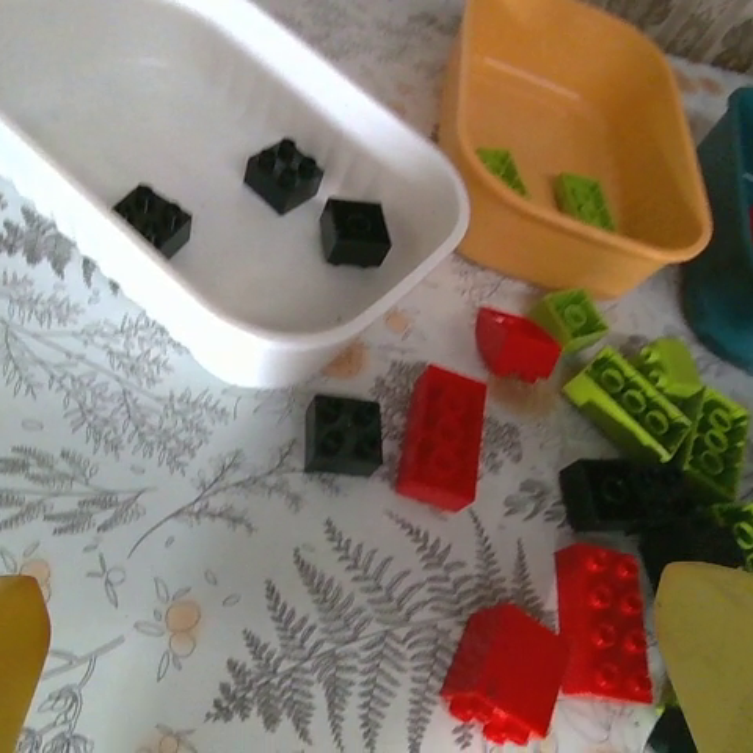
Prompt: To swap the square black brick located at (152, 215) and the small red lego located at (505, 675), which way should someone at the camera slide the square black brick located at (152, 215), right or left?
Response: right

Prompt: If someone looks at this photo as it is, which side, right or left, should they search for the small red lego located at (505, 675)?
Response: right

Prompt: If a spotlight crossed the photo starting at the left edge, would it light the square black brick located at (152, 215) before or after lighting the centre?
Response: before

